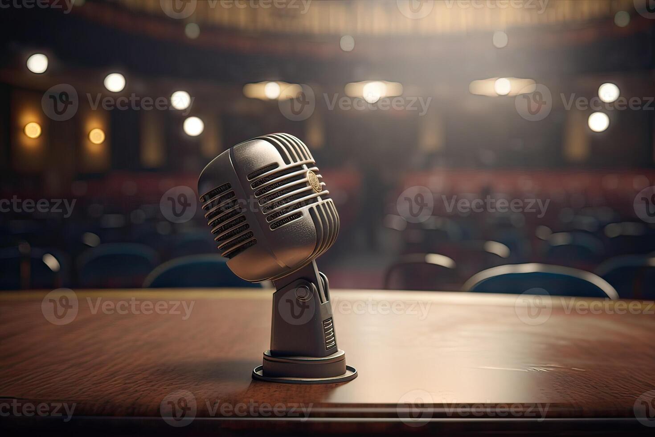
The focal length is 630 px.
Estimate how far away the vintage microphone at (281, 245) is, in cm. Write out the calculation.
Edge pixels: (248, 139), (323, 383)
Physical span parallel to the image plane ~ 35.3 cm
Span in pixels = sqrt((323 - 248)**2 + (383 - 139)**2) = 255 px
Depth = focal length * physical span / span in pixels = 630 * 35.3 / 255 = 87.2 cm
